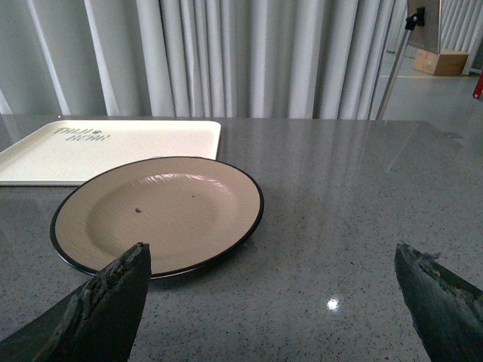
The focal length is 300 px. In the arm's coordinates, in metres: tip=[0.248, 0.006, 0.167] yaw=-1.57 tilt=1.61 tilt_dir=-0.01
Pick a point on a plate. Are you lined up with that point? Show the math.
Plate: at (192, 207)
Going straight down, the gripper lands: below the image
Error right in the image ~ -0.072 m
Error up in the image ~ 0.236 m
Image right, in the arm's axes = (cos(yaw), sin(yaw)) = (cos(-1.57), sin(-1.57)) = (0.001, -1.000)
Image up, in the arm's axes = (-sin(yaw), cos(yaw)) = (1.000, 0.001)
Move = error right * image right + error up * image up = -0.072 * (0.001, -1.000) + 0.236 * (1.000, 0.001) = (0.236, 0.072) m
Goal = tip + move = (0.248, 0.006) + (0.236, 0.072) = (0.484, 0.078) m
Distance to move = sqrt(0.236**2 + 0.072**2) = 0.247 m
Lined up (within 0.02 m)? 0.247 >= 0.02, so no
